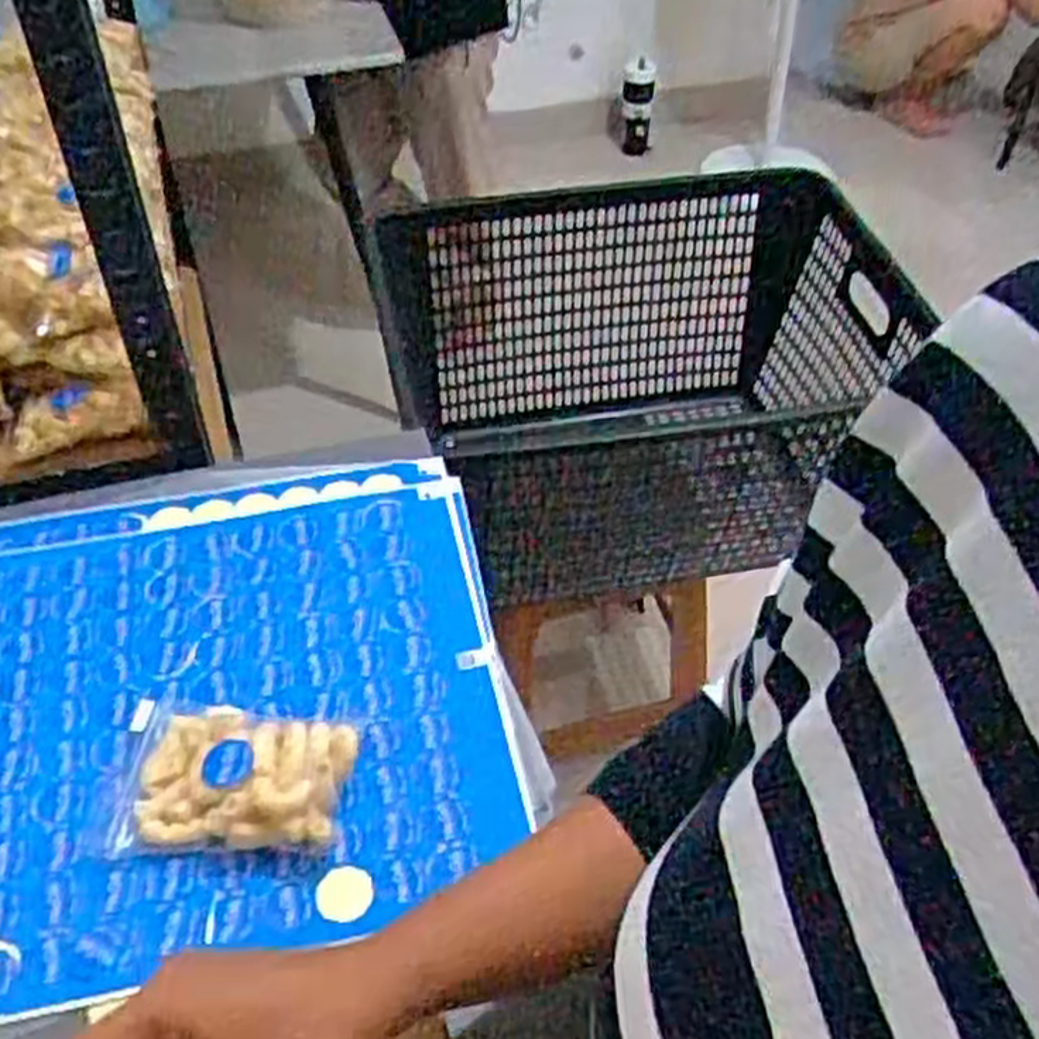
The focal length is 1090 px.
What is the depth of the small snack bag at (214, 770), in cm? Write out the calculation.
Edges: (105, 794), (336, 810)
Real size ≈ 13.0 cm
Apparent size = √((336 - 105)² + (810 - 794)²) = 232 px
Depth = focal length × real size / apparent size = 1090 × 13.0 / 232 = 61.1 cm
